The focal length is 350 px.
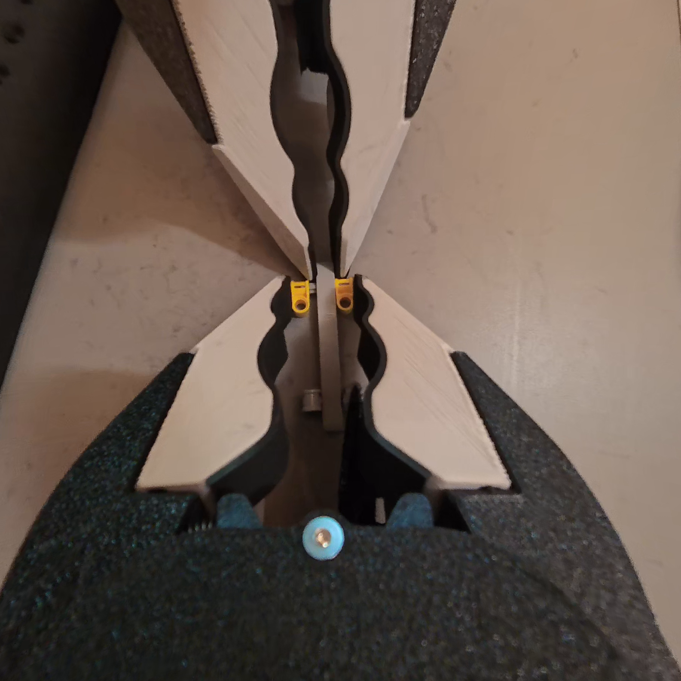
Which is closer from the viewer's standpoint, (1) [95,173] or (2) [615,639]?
(2) [615,639]

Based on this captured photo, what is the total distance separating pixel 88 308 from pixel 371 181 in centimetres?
13.4

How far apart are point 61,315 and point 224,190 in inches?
3.60

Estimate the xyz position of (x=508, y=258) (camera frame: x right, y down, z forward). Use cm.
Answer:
(7.6, -3.8, 15.8)

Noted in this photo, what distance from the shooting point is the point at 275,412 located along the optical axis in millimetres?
77

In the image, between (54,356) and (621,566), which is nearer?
(621,566)

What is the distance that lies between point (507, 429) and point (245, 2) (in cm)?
12.2

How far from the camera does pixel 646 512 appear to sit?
14.7 centimetres

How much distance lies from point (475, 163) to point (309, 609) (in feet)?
0.591

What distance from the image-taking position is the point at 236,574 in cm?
5.0

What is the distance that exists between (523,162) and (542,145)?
0.013 metres

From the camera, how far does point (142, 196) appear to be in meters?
0.155

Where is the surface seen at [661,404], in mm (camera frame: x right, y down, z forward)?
(133, 25, 152)

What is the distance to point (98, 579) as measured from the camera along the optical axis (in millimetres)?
52

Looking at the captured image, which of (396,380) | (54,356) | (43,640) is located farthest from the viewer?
(54,356)

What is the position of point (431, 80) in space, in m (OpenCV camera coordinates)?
(0.045, -0.131, 0.167)

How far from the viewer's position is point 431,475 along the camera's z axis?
6.7cm

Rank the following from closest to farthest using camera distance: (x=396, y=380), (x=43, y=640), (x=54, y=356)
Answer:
(x=43, y=640)
(x=396, y=380)
(x=54, y=356)

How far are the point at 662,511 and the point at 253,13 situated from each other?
0.223m

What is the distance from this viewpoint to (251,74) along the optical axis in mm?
93

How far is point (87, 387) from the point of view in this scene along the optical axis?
5.71 inches

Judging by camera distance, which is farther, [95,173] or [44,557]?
[95,173]

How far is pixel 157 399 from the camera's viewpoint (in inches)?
3.11
